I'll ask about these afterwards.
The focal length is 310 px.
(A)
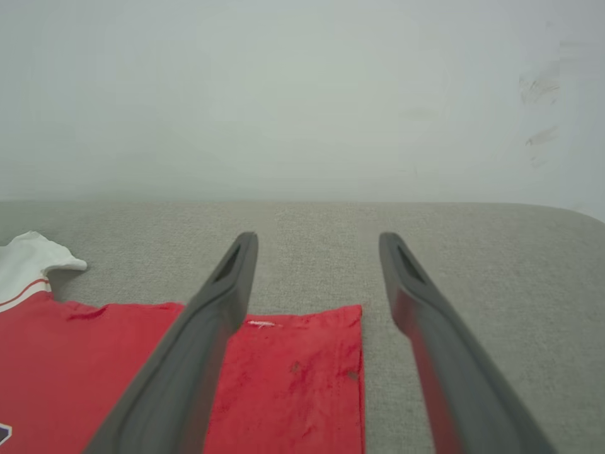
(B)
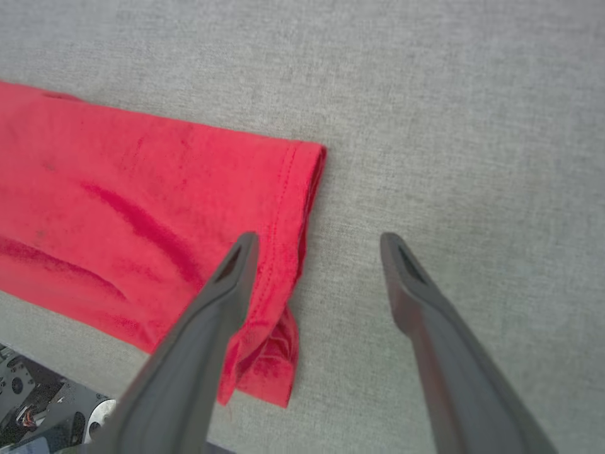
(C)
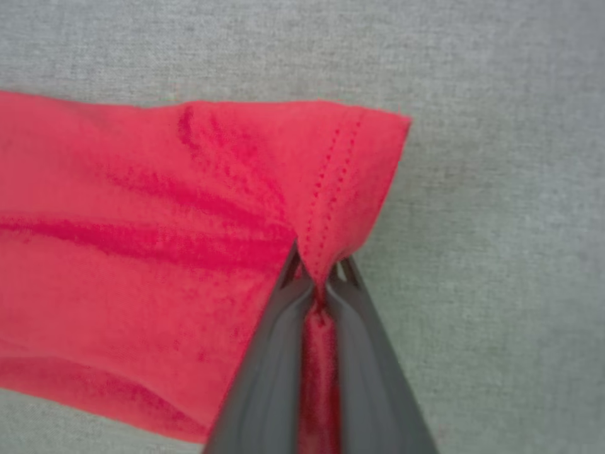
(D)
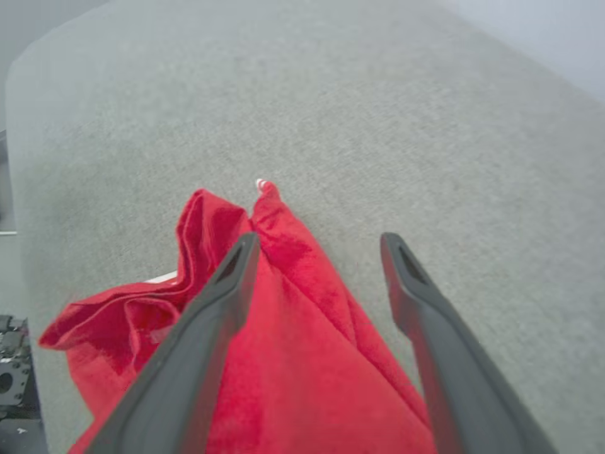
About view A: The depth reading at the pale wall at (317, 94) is 20.0 in.
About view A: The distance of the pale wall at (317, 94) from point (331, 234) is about 11.1 in.
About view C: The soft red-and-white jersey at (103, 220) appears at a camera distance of 4.9 in.
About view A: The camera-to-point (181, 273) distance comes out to 12.0 in.
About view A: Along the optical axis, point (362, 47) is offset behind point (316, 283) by 7.1 in.
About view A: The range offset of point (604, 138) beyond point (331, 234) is 4.9 in.
